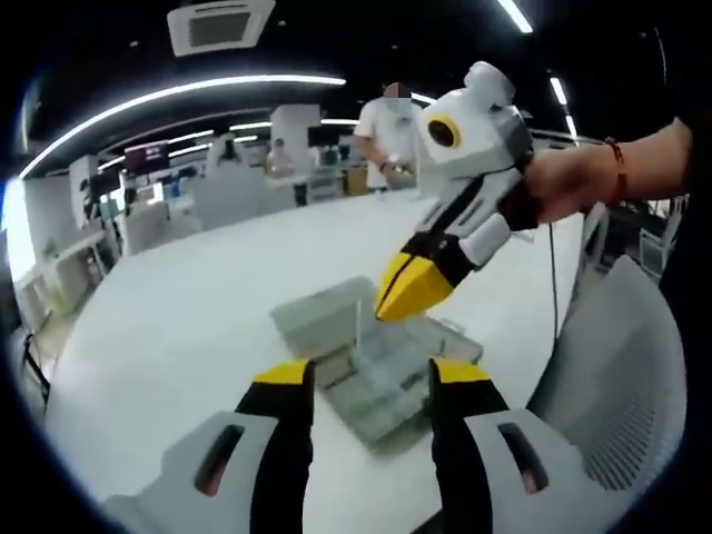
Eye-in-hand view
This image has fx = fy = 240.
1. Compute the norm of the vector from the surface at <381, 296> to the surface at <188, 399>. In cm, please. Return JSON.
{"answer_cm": 28.9}
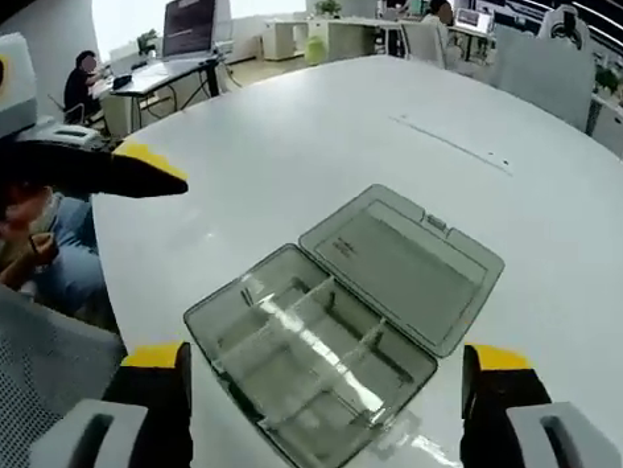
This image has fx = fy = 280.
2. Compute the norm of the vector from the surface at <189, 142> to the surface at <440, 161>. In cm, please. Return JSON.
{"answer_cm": 47.9}
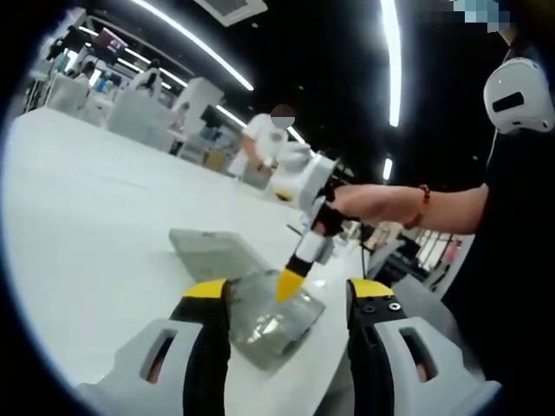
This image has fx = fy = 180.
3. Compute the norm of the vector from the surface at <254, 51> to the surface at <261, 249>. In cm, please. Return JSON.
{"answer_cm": 381.6}
